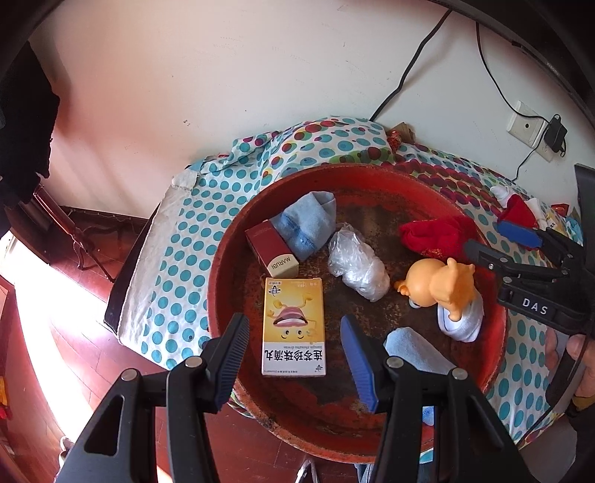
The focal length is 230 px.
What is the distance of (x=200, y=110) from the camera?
427 mm

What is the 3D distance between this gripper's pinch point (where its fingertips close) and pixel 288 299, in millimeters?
61

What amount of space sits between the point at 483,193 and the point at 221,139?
598mm

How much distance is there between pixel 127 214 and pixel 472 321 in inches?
52.90

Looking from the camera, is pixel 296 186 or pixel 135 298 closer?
pixel 296 186

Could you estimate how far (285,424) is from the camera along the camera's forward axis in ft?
0.455

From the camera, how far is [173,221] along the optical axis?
470 mm

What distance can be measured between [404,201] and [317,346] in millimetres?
233

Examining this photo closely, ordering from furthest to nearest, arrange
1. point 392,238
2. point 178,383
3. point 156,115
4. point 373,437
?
point 156,115, point 392,238, point 373,437, point 178,383

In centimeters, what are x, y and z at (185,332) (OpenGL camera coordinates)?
(-18.6, -12.9, -34.6)

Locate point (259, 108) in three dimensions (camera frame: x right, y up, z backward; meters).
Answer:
(-0.073, 0.317, -0.407)

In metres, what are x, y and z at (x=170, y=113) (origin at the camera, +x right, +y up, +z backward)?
(-0.317, 0.369, -0.438)

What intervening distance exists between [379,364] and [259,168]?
455mm

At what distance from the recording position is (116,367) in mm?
700

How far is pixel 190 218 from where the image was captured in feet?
1.551

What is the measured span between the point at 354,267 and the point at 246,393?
142mm

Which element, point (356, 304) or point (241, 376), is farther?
point (356, 304)

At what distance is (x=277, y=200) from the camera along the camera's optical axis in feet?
0.844

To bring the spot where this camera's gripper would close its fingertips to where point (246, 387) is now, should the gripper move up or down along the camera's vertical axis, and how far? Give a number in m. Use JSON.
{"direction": "down", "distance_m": 0.064}

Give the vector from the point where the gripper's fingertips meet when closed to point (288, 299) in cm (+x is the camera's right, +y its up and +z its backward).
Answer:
(-0.4, -0.1, -6.0)

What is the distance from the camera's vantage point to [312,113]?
39.4 cm

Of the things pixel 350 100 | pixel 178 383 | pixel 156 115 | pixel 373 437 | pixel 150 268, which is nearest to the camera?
pixel 178 383

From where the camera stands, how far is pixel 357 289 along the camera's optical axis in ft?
0.664

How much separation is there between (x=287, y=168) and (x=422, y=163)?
0.807 feet

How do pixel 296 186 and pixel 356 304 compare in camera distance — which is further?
pixel 296 186

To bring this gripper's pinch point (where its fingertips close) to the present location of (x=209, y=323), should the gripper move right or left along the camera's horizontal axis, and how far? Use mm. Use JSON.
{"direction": "left", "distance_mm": 68}

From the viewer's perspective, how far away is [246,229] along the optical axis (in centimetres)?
23.3
